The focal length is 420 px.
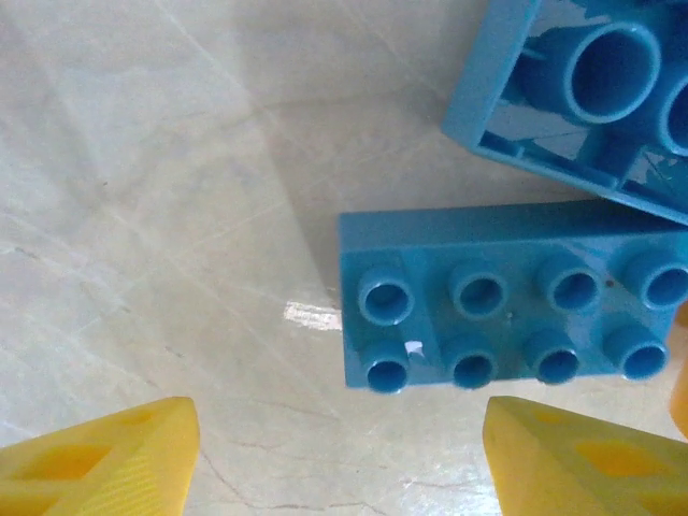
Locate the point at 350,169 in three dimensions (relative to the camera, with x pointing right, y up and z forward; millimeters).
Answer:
(3, 18, 86)

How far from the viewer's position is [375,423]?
0.379 ft

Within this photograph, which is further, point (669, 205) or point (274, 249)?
point (274, 249)

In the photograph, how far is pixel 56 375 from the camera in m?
0.108

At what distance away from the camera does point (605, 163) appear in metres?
0.077

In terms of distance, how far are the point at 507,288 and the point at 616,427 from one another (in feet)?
0.099

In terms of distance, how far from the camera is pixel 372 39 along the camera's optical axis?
0.076 m

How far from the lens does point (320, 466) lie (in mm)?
123

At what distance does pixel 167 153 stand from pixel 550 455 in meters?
0.087

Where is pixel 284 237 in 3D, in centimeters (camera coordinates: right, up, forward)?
(-1.2, 0.5, 9.2)

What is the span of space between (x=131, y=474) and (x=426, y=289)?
5.7cm

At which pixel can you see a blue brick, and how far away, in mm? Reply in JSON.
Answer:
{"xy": [506, 321], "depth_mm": 79}

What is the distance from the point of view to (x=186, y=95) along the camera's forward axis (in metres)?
0.079

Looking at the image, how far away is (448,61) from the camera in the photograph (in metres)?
0.077

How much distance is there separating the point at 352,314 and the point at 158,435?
4.0 cm

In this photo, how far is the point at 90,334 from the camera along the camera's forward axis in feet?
0.335
